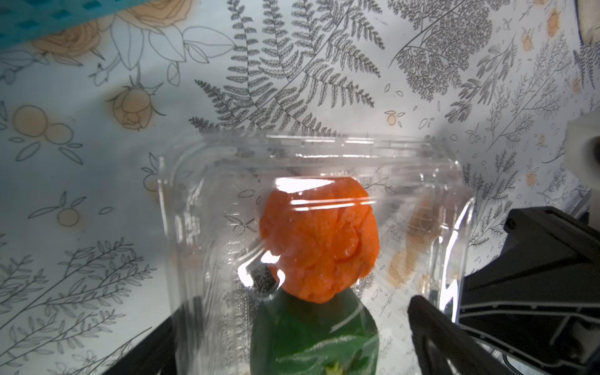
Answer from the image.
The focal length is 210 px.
the container at (x=255, y=157) left or right of hand ... left
TCP advance needed to reach the container at (x=255, y=157) (cm) ... 5.8
required vertical gripper shift to the container at (x=255, y=157), wrist frame (cm; positive means up) ... 4.6
